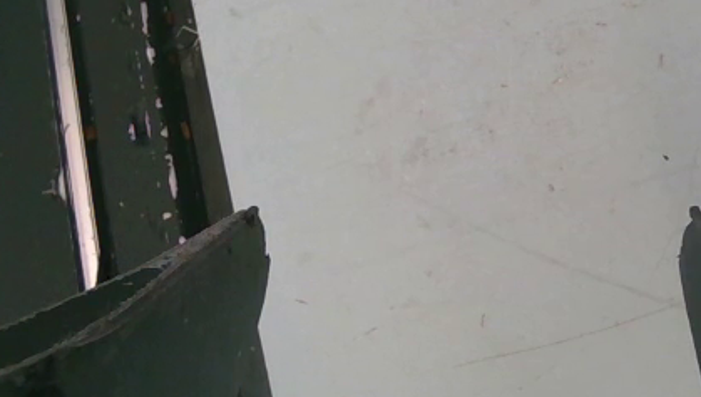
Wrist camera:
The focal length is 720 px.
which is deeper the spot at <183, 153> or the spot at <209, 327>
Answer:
The spot at <183, 153> is more distant.
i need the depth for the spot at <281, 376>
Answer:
Around 38.7 cm.
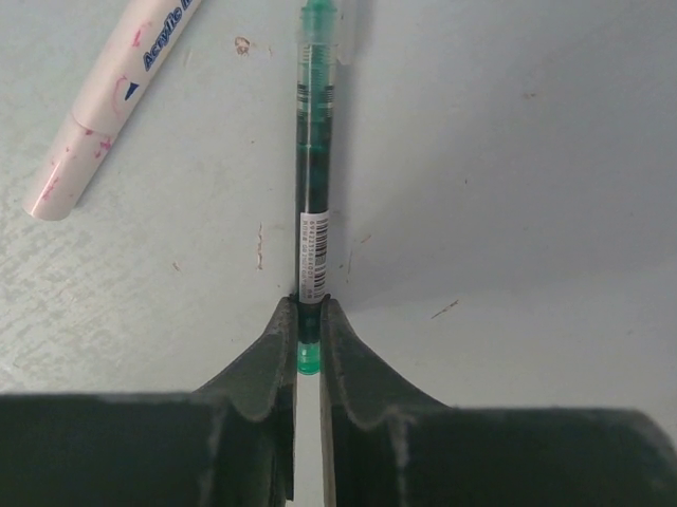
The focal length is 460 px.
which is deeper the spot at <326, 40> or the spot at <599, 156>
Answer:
The spot at <599, 156> is more distant.
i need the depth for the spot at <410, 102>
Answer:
Around 12.6 cm.
